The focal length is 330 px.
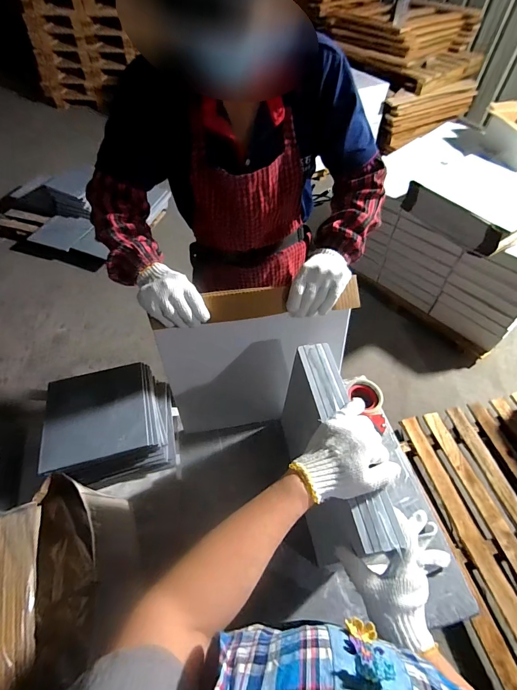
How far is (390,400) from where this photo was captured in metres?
1.62

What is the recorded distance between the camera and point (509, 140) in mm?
1848

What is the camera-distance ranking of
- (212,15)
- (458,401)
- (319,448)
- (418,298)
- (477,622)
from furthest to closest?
(418,298) → (458,401) → (477,622) → (212,15) → (319,448)

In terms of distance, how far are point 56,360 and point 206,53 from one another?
1631 mm

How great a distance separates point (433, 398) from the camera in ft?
5.33

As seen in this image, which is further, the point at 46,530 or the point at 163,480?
the point at 163,480

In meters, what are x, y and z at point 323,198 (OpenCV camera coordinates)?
(0.172, -0.386, 0.881)

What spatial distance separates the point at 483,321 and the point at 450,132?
1299mm

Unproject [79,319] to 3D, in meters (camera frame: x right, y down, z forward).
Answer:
(-0.994, -0.142, 1.846)

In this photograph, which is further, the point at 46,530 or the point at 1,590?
the point at 46,530

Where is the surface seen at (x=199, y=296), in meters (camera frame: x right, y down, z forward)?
(-0.098, -0.081, 0.560)

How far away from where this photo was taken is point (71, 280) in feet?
6.16

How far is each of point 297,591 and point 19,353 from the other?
174.9 centimetres

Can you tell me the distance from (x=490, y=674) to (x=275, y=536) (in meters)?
1.23

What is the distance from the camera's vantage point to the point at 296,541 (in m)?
0.67

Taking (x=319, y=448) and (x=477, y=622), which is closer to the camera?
(x=319, y=448)

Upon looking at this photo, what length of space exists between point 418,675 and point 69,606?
0.67m

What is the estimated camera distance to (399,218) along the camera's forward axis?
1.59 meters

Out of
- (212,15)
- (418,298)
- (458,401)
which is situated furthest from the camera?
(418,298)

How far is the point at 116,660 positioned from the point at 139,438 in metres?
0.80

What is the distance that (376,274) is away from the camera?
1883 mm

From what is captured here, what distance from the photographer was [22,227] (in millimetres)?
2253

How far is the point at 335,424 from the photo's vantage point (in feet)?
1.49
